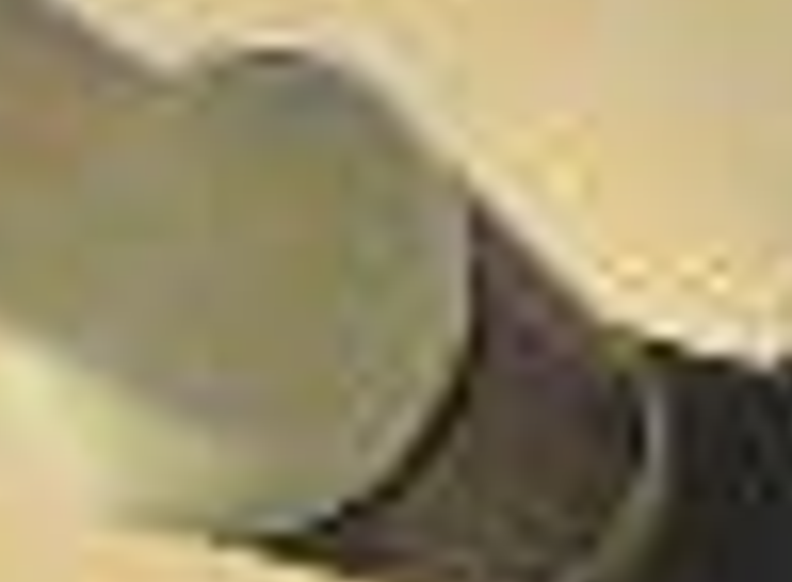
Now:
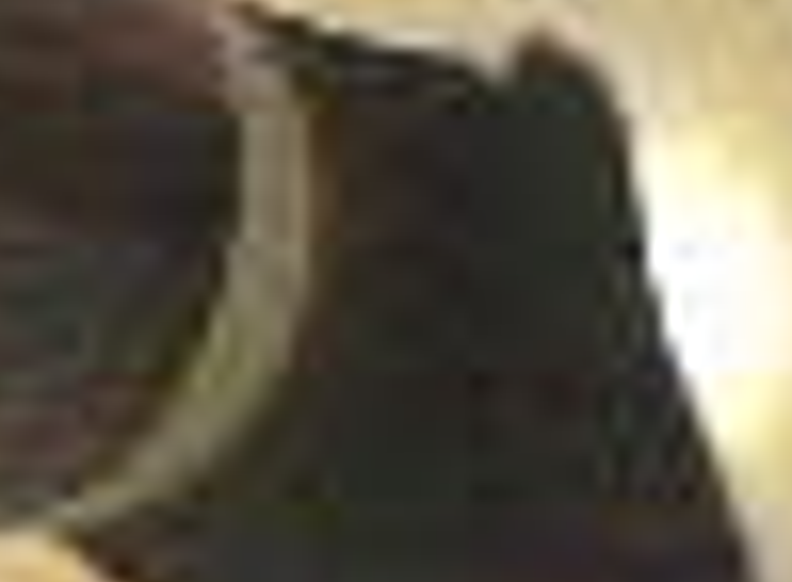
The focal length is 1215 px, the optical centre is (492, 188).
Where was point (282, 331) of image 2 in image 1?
[655, 504]
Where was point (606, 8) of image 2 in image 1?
out of view
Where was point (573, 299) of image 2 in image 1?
out of view
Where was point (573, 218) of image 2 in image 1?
out of view
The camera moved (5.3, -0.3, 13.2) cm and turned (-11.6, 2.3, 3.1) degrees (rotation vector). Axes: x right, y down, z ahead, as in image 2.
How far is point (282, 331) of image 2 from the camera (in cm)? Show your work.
In image 1: (655, 504)
Lens distortion: small
Corrected for the turn = (655, 504) rotated by (11.6, -2.3, -3.1) degrees = (611, 243)
Disparity in x = 611 − 282 = 329 px
Pixels from centre = 611 − 492 = 119 px
Depth = (focal length × move right − pixels from centre × move ahead) ÷ disparity = (1215 × 5.3 − 119 × 13.2) ÷ 329 = (6439.5 − 1570.8) ÷ 329 = 4868.7 ÷ 329 = 14.8 cm
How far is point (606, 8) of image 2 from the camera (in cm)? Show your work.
In image 1: out of view, so can't triangulate
Depth ≈ 14.9 cm
